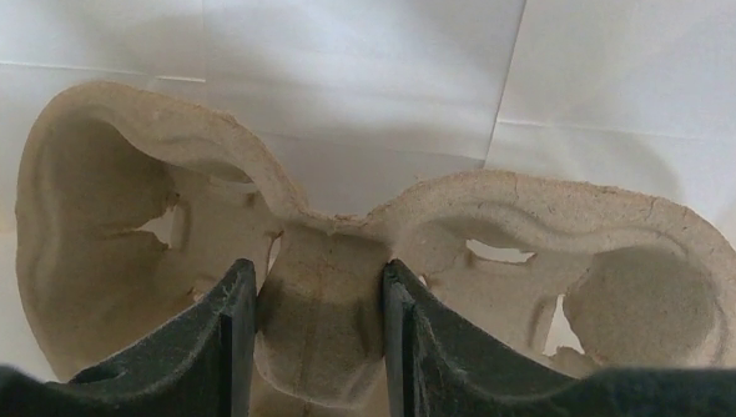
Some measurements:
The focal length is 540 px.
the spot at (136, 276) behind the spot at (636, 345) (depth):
3 cm
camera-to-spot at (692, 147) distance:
19 cm
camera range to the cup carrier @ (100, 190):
17 cm
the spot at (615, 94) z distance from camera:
18 cm
